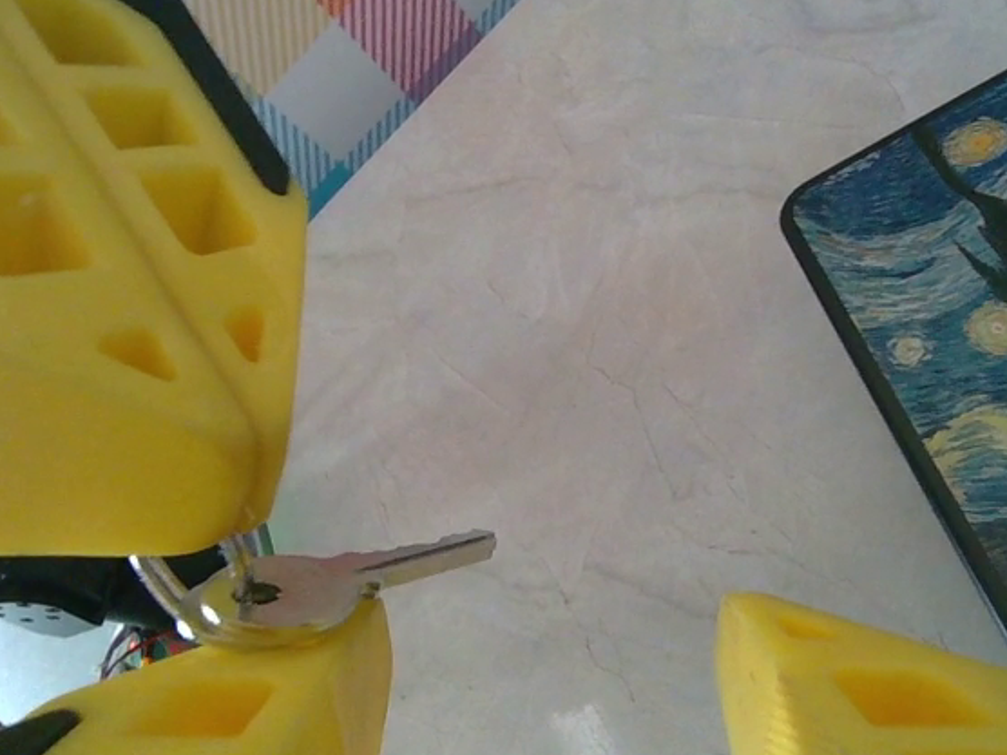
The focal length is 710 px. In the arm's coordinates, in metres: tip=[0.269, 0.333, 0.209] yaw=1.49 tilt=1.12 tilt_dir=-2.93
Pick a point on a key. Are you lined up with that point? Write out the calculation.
Key: at (377, 567)
Going straight down, the gripper lands at: (850, 747)
Offset right in the image ≈ -0.016 m
Offset up in the image ≈ 0.007 m
Image right, in the arm's axes = (cos(yaw), sin(yaw)) = (cos(1.49), sin(1.49)) = (0.081, 0.997)
Image up, in the arm's axes = (-sin(yaw), cos(yaw)) = (-0.997, 0.081)
Move = offset right * image right + offset up * image up = -0.016 * (0.081, 0.997) + 0.007 * (-0.997, 0.081) = (-0.008, -0.015) m
Goal = tip + move = (0.269, 0.333) + (-0.008, -0.015) = (0.261, 0.318) m
Distance to move = sqrt((-0.008)^2 + (-0.015)^2) = 0.017 m
Lined up (within 0.02 m)? 0.017 < 0.02, so yes
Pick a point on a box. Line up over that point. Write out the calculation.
Box: at (982, 363)
Going straight down, the gripper lands at: (850, 747)
Offset right in the image ≈ 0.068 m
Offset up in the image ≈ 0.078 m
Image right, in the arm's axes = (cos(yaw), sin(yaw)) = (cos(1.49), sin(1.49)) = (0.081, 0.997)
Image up, in the arm's axes = (-sin(yaw), cos(yaw)) = (-0.997, 0.081)
Move = offset right * image right + offset up * image up = 0.068 * (0.081, 0.997) + 0.078 * (-0.997, 0.081) = (-0.072, 0.074) m
Goal = tip + move = (0.269, 0.333) + (-0.072, 0.074) = (0.197, 0.407) m
Distance to move = sqrt((-0.072)^2 + 0.074^2) = 0.103 m
Already lined up (within 0.02 m)? 0.103 >= 0.02, so no
